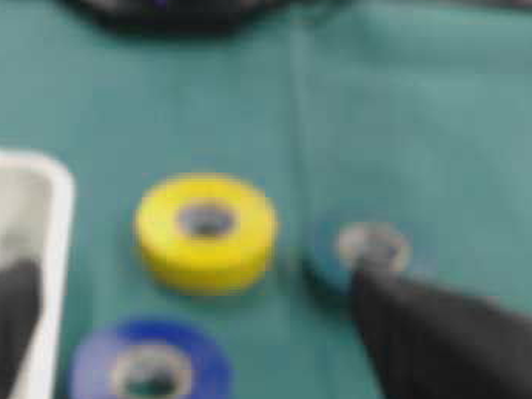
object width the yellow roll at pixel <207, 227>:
0.072m
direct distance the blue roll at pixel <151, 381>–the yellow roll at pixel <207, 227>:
0.103m
